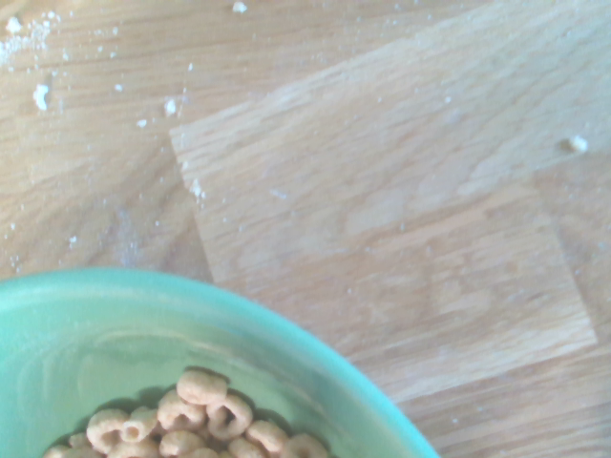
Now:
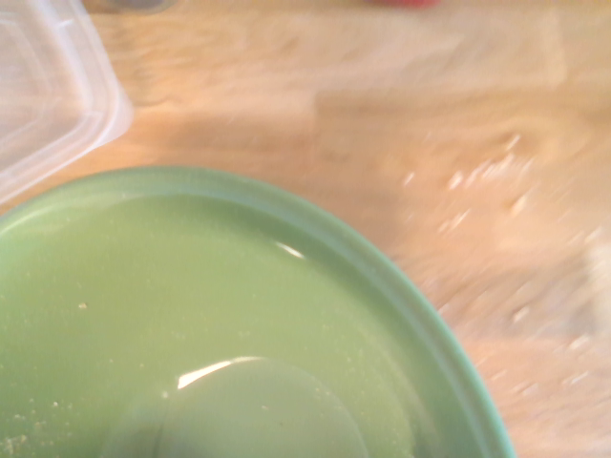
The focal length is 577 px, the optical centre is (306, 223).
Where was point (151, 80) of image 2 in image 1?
out of view
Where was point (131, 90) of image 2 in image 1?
out of view
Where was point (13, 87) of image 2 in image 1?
out of view
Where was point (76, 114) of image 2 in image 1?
out of view
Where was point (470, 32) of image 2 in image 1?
out of view
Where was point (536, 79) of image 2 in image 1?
out of view
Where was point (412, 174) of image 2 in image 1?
out of view
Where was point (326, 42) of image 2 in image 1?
out of view
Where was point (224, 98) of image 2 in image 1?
out of view
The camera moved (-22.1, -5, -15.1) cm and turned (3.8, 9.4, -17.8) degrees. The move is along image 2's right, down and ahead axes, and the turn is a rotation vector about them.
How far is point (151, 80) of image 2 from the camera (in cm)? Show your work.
In image 1: out of view, so can't triangulate
Depth by eye ≈ 33.0 cm
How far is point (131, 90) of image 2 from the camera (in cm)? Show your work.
In image 1: out of view, so can't triangulate
Depth by eye ≈ 32.8 cm
